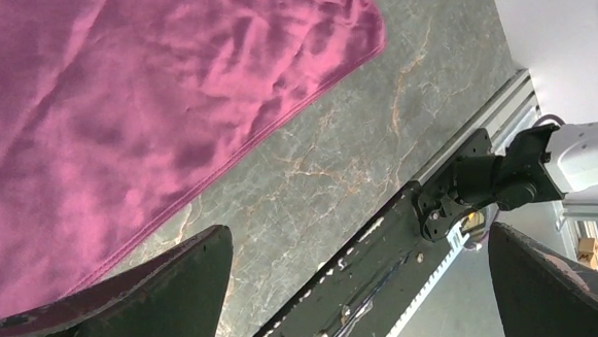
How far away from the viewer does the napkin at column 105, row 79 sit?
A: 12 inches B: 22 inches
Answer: A
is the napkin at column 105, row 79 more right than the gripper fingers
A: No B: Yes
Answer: A
